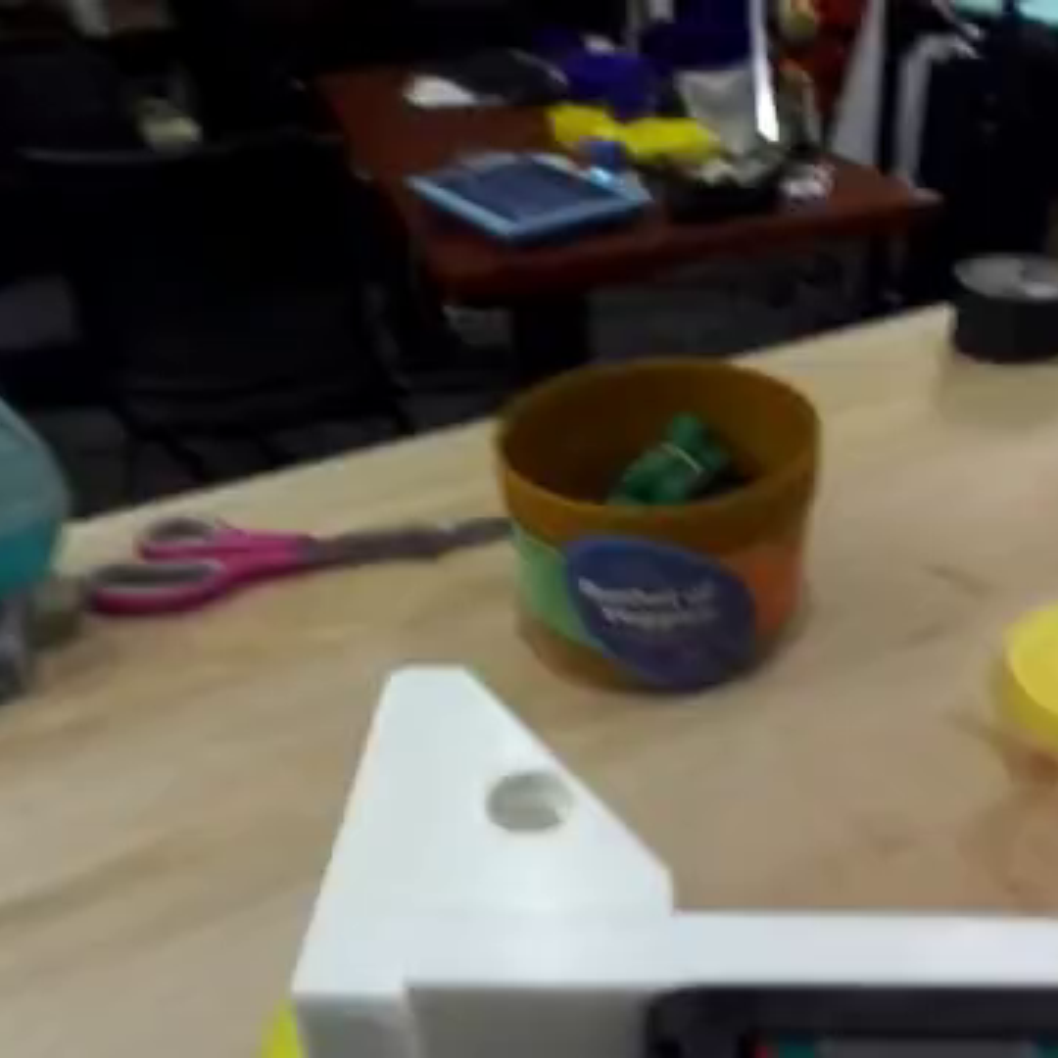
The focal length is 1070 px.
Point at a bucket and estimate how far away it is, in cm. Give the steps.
Pixel: (656, 586)
Endpoints: (515, 524), (803, 524)
Size in the image = 803 − 515 = 288 px
Physical size ≈ 11.3 cm
Distance from the camera = focal length × physical size / size in the image = 1070 × 11.3 / 288 = 42.0 cm
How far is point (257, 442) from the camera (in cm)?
215.8
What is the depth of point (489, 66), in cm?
252.3
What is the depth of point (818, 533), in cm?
55.2
